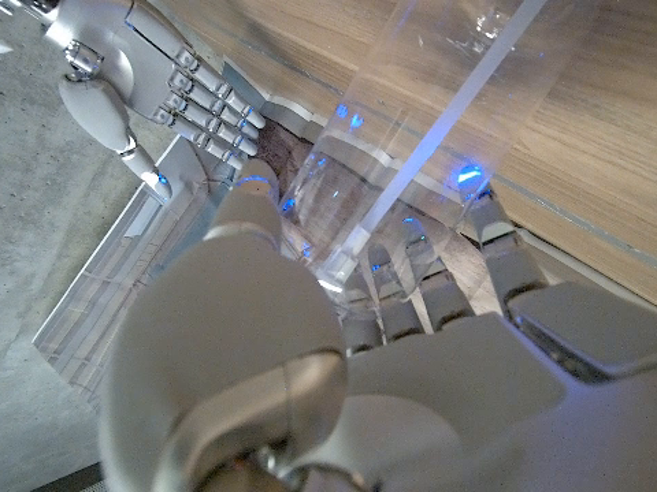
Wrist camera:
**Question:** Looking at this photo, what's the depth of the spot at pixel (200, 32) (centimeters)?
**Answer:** In camera coordinates, the spot at pixel (200, 32) has a depth of 72.8 centimeters.

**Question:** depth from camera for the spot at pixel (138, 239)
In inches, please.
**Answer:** The distance from the camera to the spot at pixel (138, 239) is 32.8 inches.

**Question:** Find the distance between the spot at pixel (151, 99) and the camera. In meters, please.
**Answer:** In this image, the depth of the spot at pixel (151, 99) is roughly 0.342 meters.

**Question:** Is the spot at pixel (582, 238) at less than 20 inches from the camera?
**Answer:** yes

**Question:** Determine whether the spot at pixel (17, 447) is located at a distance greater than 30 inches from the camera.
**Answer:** yes

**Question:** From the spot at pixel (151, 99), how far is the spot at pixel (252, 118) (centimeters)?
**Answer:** As the crow flies, the spot at pixel (151, 99) to the spot at pixel (252, 118) is 11.0 centimeters.

